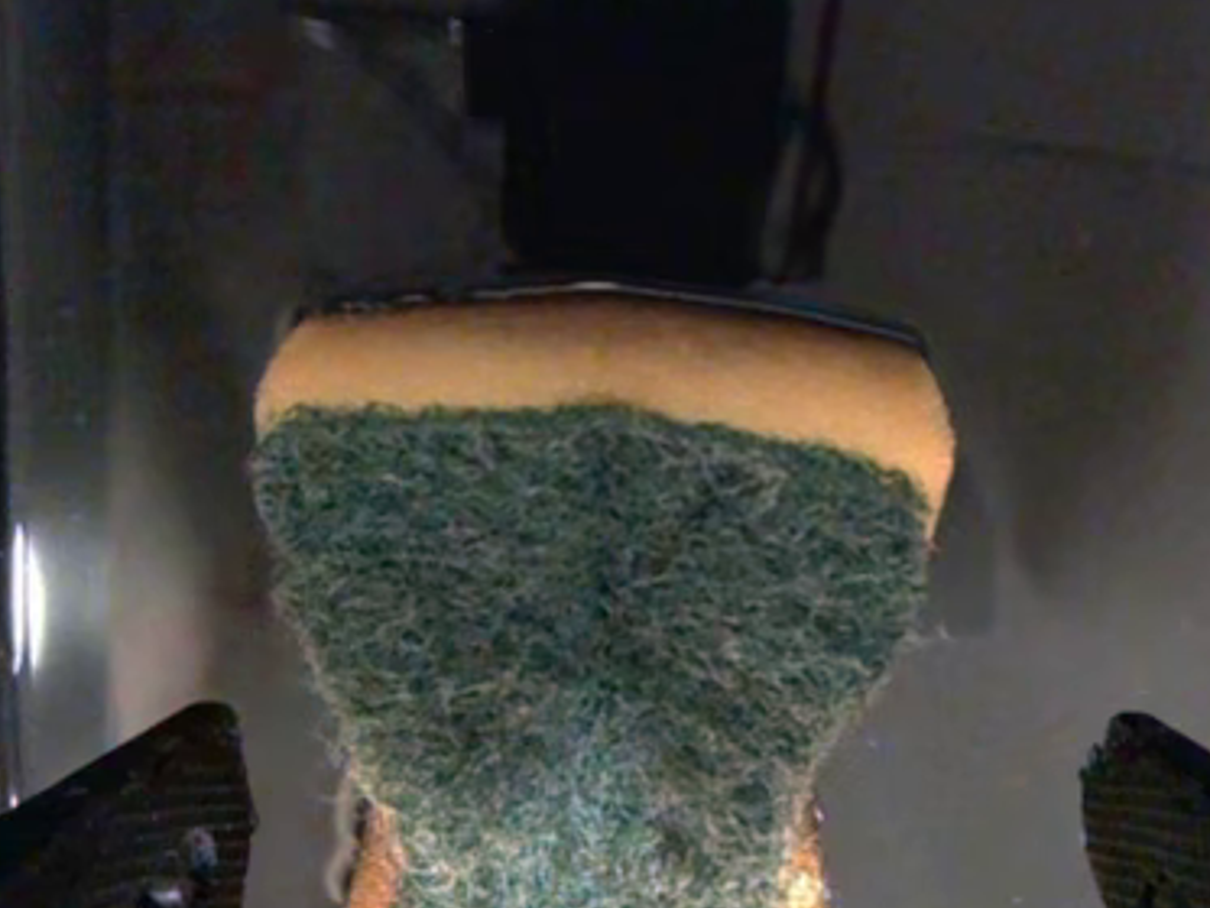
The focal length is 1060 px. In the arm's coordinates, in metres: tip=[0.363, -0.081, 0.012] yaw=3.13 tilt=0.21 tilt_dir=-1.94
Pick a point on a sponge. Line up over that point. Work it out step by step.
Sponge: at (601, 491)
Where the gripper would land: (656, 764)
Error right in the picture ≈ -0.005 m
Error up in the picture ≈ 0.029 m
Picture right, in the arm's axes = (cos(yaw), sin(yaw)) = (cos(3.13), sin(3.13)) = (-1.000, 0.012)
Picture up, in the arm's axes = (-sin(yaw), cos(yaw)) = (-0.012, -1.000)
Move = error right * picture right + error up * picture up = -0.005 * (-1.000, 0.012) + 0.029 * (-0.012, -1.000) = (0.005, -0.029) m
Goal = tip + move = (0.363, -0.081) + (0.005, -0.029) = (0.368, -0.110) m
Length of the move = sqrt(0.005^2 + (-0.029)^2) = 0.029 m
Lined up before moving (within 0.02 m)? 0.029 >= 0.02, so no
